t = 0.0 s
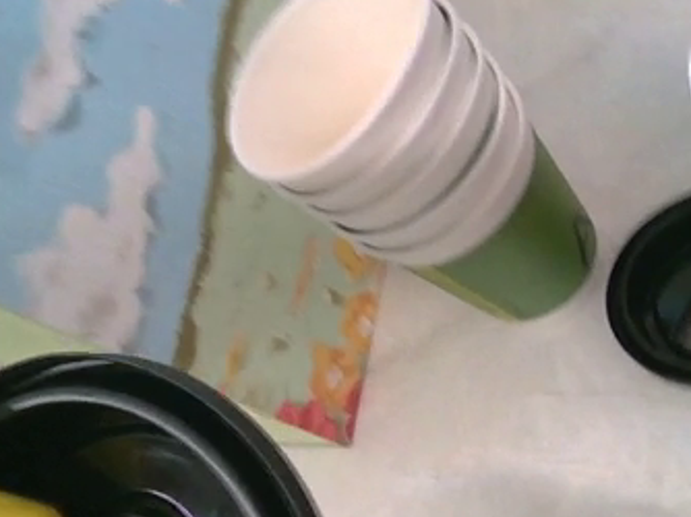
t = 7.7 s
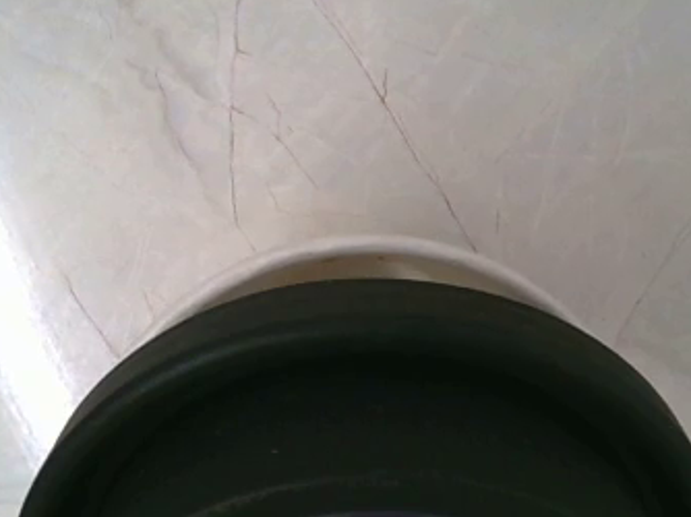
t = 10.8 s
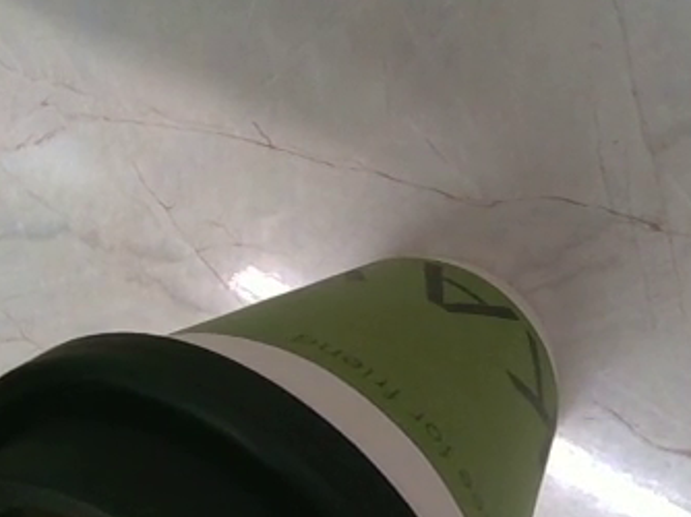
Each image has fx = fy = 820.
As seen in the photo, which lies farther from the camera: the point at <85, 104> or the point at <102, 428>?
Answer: point at <85, 104>
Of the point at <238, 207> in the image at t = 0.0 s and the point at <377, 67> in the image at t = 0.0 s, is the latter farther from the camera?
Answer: no
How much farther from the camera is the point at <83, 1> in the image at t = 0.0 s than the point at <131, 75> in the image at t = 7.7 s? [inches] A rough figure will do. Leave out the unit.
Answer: 5
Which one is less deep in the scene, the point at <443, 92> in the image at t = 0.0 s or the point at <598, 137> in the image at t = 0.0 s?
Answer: point at <443, 92> in the image at t = 0.0 s
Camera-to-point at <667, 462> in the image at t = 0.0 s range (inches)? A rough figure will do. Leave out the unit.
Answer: 13
